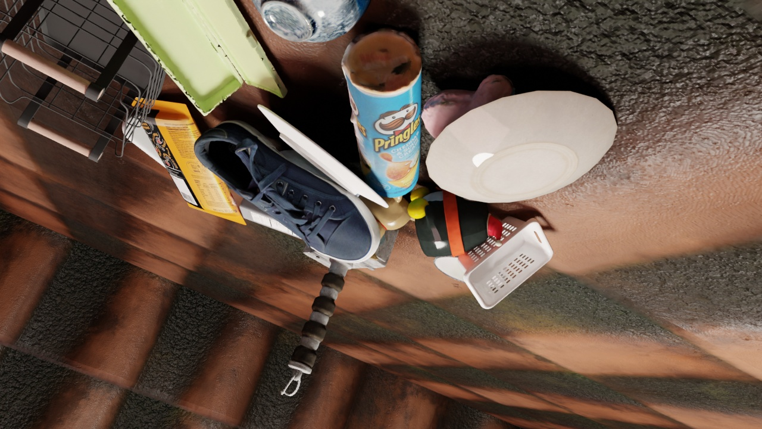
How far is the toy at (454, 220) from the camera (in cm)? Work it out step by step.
Edges: (414, 224), (502, 224)
Physical size across the line of sight ≈ 12.0 cm
Size in the image = 502 − 414 = 88 px
Focal length ≈ 550 px
Depth = focal length × physical size / size in the image = 550 × 12.0 / 88 = 75.0 cm
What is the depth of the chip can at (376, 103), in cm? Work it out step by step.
Edges: (382, 29), (382, 196)
Physical size across the line of sight ≈ 18.4 cm
Size in the image = 196 − 29 = 167 px
Depth = focal length × physical size / size in the image = 550 × 18.4 / 167 = 60.6 cm
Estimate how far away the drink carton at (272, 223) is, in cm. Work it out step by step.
Edges: (241, 200), (299, 239)
Physical size across the line of sight ≈ 13.3 cm
Size in the image = √((299 − 241)² + (239 − 200)²) = 70 px
Depth = focal length × physical size / size in the image = 550 × 13.3 / 70 = 104.5 cm
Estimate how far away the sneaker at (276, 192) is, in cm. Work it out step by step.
Edges: (206, 131), (375, 253)
Physical size across the line of sight ≈ 28.6 cm
Size in the image = √((375 − 206)² + (253 − 131)²) = 208 px
Depth = focal length × physical size / size in the image = 550 × 28.6 / 208 = 75.6 cm
